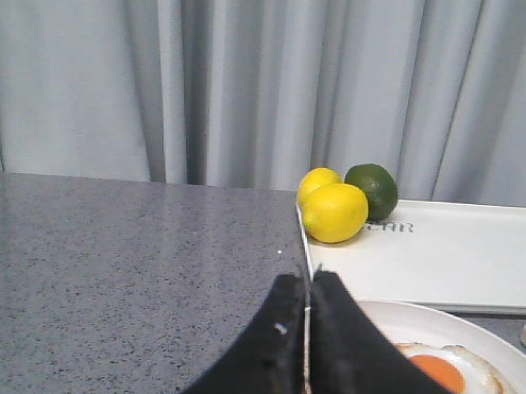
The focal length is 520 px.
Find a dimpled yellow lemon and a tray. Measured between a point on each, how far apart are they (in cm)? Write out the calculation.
Dimpled yellow lemon: pixel (337, 208), depth: about 54.7 cm
Tray: pixel (445, 256), depth: about 56.9 cm
Gap across the image: about 13.1 cm
Depth gap = 56.9 - 54.7 = 2.2 cm
Total distance = sqrt(gap across the image^2 + depth gap^2) = sqrt(13.1^2 + 2.2^2) = 13.3 cm
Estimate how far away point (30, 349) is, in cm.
36.5
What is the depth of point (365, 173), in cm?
63.3
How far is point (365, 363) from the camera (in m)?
0.078
